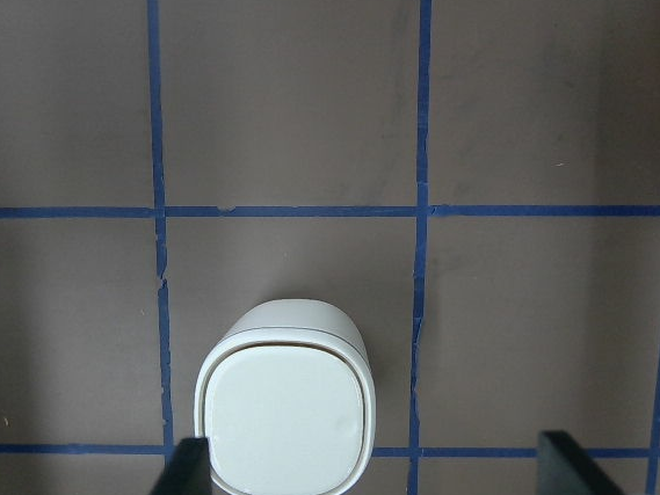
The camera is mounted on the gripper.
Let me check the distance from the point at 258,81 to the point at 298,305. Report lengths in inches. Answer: 8.0 inches.
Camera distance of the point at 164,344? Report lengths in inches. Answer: 20.5 inches.
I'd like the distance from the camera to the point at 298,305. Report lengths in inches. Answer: 18.5 inches.
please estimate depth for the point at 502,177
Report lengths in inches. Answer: 19.2 inches.
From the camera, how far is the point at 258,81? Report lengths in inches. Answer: 18.9 inches.
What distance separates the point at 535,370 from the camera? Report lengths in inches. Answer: 20.3 inches.
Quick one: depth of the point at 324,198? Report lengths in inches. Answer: 19.5 inches.
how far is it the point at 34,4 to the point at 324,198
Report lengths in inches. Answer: 12.1 inches.
